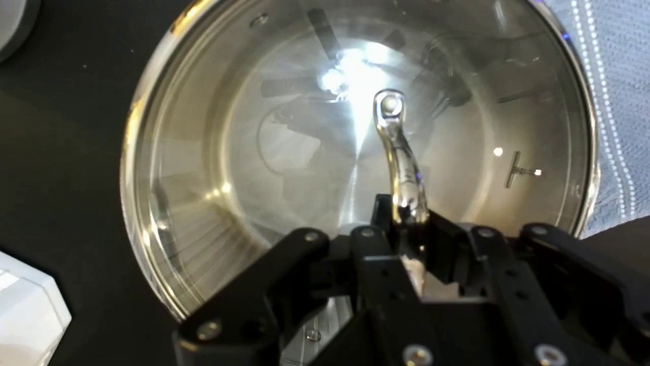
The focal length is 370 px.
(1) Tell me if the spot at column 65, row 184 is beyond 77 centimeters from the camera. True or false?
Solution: False
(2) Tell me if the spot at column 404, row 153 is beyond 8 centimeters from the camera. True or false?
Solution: True
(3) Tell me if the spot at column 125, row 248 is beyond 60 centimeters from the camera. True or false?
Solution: False
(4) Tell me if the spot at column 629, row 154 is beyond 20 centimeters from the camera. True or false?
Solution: True
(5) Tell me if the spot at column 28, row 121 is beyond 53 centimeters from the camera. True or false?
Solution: False
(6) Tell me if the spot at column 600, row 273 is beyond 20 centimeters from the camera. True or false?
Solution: False
